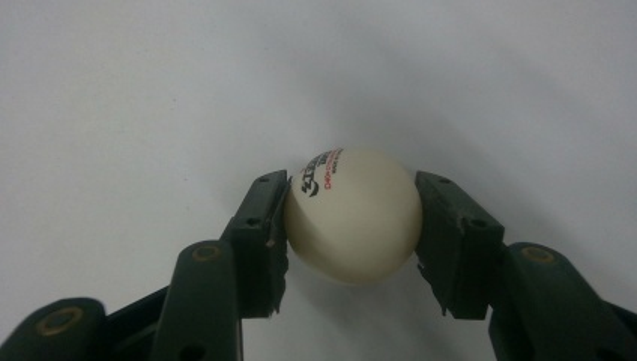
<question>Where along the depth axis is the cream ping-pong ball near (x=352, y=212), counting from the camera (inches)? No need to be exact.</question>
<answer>The camera is 3 in from the cream ping-pong ball near (x=352, y=212).</answer>
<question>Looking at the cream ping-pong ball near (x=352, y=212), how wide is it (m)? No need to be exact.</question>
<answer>Somewhere near 0.03 m.</answer>
